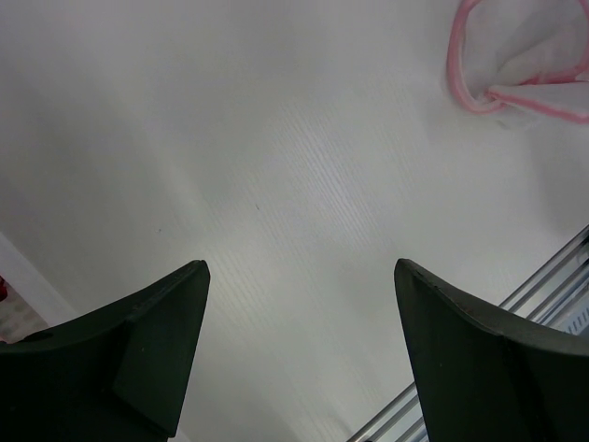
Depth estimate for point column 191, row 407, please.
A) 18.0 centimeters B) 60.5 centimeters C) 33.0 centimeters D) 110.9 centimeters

C

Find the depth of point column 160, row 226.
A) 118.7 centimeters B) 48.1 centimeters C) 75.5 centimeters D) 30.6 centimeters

D

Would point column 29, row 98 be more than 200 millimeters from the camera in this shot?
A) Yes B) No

A

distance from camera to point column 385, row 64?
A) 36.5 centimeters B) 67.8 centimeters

A

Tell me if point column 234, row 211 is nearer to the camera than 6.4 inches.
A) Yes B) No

B

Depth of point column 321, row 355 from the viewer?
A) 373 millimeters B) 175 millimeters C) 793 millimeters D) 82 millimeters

A

